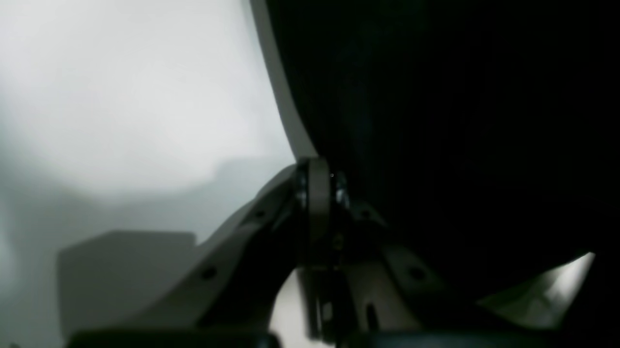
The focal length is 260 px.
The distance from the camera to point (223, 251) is 7 cm.
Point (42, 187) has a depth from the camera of 9 cm.
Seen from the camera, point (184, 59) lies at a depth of 10 cm.
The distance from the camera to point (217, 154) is 10 cm.
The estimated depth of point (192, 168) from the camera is 10 cm.
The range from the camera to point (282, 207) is 9 cm.
